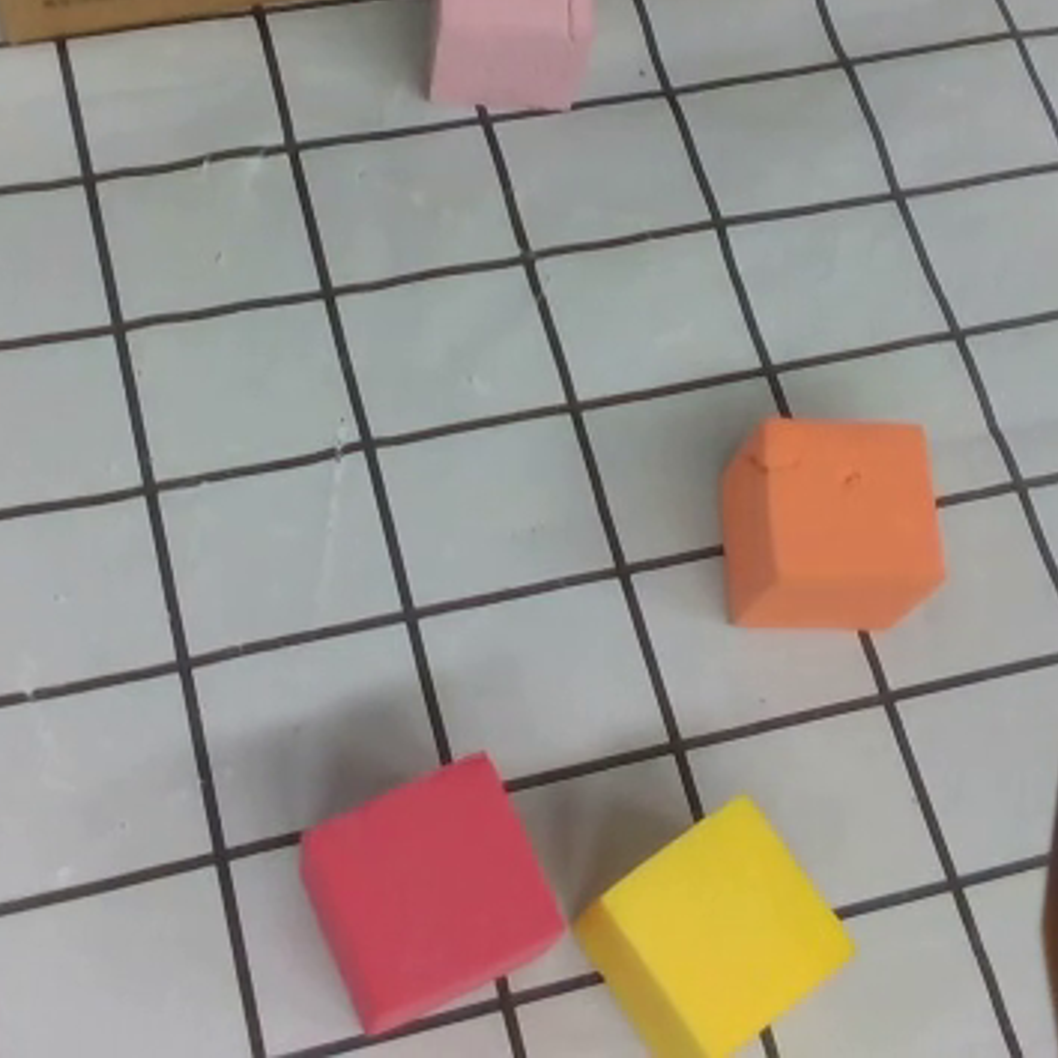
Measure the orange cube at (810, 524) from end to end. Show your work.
Physical size ~ 4.8 cm
Edge pixels: (721, 524), (939, 524)
Size in pixels = 939 - 721 = 218 px
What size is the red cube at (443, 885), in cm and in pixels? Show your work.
Physical size ~ 4.1 cm
Edge pixels: (326, 940), (529, 846)
Size in pixels = sqrt((529 - 326)**2 + (940 - 846)**2) = 224 px
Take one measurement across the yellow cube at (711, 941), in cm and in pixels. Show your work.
Physical size ~ 4.4 cm
Edge pixels: (621, 1006), (806, 874)
Size in pixels = sqrt((806 - 621)**2 + (1006 - 874)**2) = 227 px
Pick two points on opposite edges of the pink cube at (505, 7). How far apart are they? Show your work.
Physical size ~ 3.8 cm
Edge pixels: (431, 5), (592, 10)
Size in pixels = sqrt((592 - 431)**2 + (10 - 5)**2) = 161 px
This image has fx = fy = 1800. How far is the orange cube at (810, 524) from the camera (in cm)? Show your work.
Depth = focal length * physical size / size in pixels = 1800 * 4.8 / 218 = 39.6 cm
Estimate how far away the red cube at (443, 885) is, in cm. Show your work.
Depth = focal length * physical size / size in pixels = 1800 * 4.1 / 224 = 32.9 cm
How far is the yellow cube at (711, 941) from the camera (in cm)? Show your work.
Depth = focal length * physical size / size in pixels = 1800 * 4.4 / 227 = 34.9 cm
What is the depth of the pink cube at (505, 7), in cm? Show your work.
Depth = focal length * physical size / size in pixels = 1800 * 3.8 / 161 = 42.5 cm
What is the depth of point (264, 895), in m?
0.359
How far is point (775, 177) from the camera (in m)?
0.449
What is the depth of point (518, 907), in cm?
33.1
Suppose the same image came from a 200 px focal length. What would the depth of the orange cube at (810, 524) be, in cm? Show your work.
Depth = focal length * physical size / size in pixels = 200 * 4.8 / 218 = 4.4 cm
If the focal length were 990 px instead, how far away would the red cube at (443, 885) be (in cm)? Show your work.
Depth = focal length * physical size / size in pixels = 990 * 4.1 / 224 = 18.1 cm
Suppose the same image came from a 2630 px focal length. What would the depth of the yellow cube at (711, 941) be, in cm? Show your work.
Depth = focal length * physical size / size in pixels = 2630 * 4.4 / 227 = 51.0 cm
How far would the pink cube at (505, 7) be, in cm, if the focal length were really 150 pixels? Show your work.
Depth = focal length * physical size / size in pixels = 150 * 3.8 / 161 = 3.5 cm
